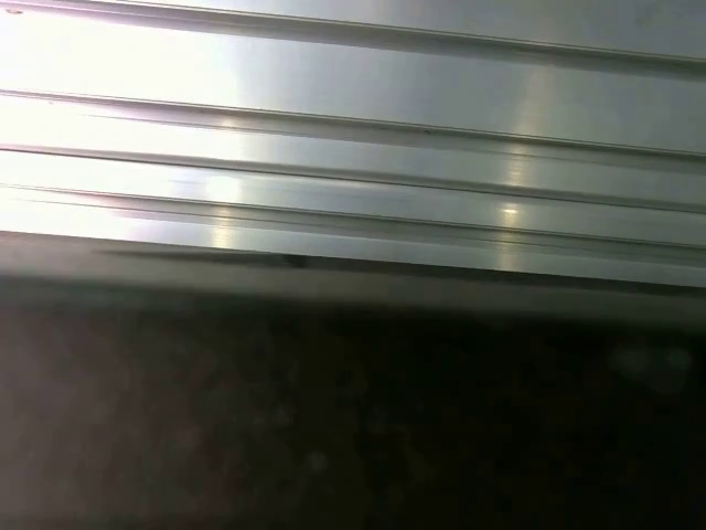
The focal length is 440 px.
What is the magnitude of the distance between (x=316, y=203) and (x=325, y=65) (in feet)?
0.19

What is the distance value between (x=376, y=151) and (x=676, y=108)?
133 millimetres

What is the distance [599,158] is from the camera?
0.20 meters

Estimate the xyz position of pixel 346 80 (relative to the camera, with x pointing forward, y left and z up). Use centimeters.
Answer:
(18.2, 0.2, 8.1)

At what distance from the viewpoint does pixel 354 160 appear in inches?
7.65

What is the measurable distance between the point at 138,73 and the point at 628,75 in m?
0.21

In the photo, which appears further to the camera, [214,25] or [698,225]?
[698,225]

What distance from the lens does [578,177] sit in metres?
0.20

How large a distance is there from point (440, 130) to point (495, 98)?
1.07 inches

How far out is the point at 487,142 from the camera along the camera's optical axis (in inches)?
7.64

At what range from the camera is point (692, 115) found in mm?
189

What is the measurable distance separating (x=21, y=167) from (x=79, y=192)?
0.089 ft

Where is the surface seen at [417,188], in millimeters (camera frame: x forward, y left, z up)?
(201, -31, 39)

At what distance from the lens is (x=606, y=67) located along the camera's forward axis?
0.19 m

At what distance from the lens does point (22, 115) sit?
18.8cm

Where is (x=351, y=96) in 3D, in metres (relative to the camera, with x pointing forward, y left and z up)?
(0.183, 0.000, 0.074)

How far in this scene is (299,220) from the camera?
20.2 cm

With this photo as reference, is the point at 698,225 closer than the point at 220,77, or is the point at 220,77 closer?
the point at 220,77

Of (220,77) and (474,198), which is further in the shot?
(474,198)

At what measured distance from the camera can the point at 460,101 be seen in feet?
0.62

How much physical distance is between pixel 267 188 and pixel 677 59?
0.18 metres
